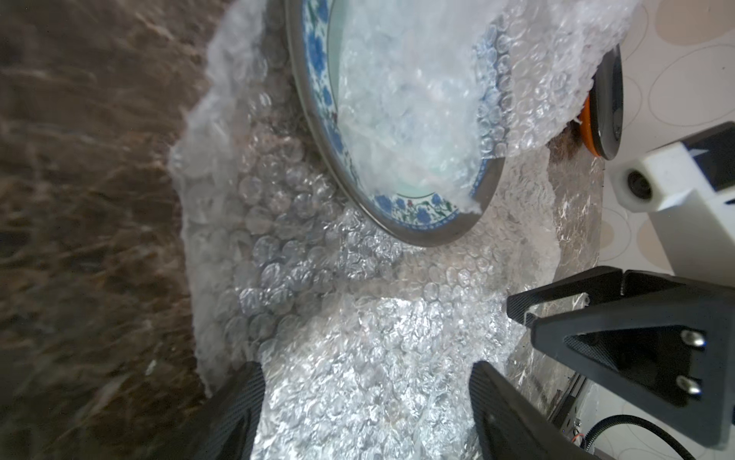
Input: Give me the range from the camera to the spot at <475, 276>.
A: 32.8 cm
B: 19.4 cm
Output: B
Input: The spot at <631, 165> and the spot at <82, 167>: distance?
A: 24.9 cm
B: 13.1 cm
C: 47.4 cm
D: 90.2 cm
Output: A
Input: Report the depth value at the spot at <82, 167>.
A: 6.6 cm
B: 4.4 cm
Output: A
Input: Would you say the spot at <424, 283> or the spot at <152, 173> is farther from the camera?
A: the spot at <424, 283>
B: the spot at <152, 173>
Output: A
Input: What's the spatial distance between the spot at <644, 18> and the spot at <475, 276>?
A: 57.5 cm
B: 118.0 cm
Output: A
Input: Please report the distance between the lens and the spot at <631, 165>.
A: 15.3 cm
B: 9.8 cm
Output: A
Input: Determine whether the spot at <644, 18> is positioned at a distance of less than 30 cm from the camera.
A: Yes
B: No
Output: B
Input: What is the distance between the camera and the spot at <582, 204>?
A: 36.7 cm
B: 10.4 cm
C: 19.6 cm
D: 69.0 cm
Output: A
